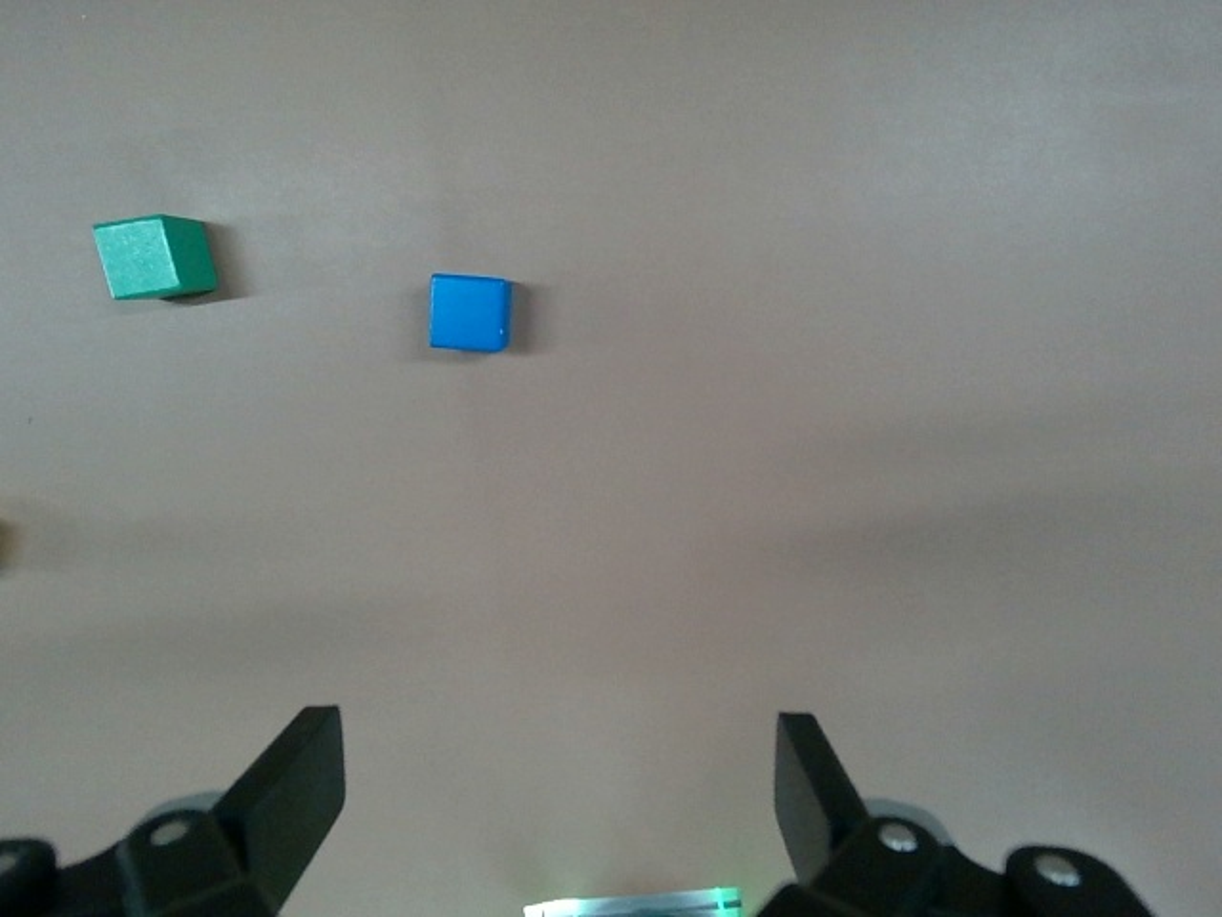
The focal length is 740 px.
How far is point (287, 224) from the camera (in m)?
0.53
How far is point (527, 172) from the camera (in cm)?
52.6
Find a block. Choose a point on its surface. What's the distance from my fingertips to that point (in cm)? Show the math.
Where the fingertips would meet: at (567, 730), depth ≈ 16.4 cm
Block: at (155, 256), depth ≈ 48.7 cm
Forward = object depth − fingertip depth = 48.7 − 16.4 = 32.3 cm
Right of the fingertips ≈ -29.5 cm
Down from the fingertips ≈ -19.6 cm
Distance = √(forward² + right² + down²) = √(32.3² + (-29.5)² + (-19.6)²) = 47.9 cm
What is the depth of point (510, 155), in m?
0.52
